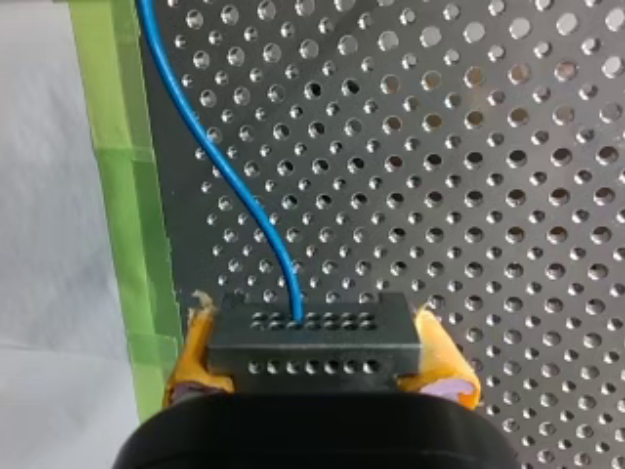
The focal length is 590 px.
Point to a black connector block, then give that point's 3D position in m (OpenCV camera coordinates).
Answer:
(317, 342), at (0.001, 0.021, 0.111)

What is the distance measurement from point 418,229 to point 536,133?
0.075 meters

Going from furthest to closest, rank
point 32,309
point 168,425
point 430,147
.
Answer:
point 32,309 → point 430,147 → point 168,425

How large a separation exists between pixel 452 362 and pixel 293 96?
22.1 centimetres

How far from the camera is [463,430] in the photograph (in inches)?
3.17

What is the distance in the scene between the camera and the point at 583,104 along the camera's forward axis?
277mm

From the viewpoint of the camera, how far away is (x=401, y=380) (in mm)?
113

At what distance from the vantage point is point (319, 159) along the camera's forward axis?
321 mm

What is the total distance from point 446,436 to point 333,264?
0.264 meters

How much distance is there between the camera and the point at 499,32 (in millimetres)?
275

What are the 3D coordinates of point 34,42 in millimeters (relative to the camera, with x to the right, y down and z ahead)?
(-161, -111, 342)

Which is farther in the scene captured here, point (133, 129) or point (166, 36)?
point (133, 129)

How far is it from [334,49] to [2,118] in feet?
0.717

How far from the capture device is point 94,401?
43.9 centimetres

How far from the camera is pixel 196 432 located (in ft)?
0.258

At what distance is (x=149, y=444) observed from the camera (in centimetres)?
8.0

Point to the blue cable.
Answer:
[208,147]

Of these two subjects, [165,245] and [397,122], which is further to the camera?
[165,245]

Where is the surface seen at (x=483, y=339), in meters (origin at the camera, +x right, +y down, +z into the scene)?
(0.096, 0.059, 0.332)
